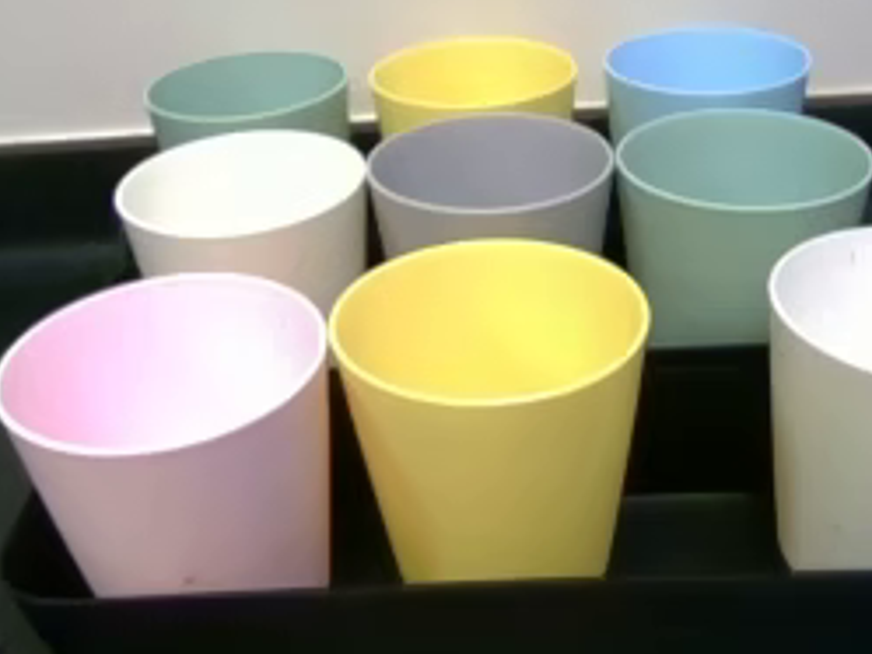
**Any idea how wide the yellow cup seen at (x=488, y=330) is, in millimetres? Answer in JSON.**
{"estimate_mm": 65}

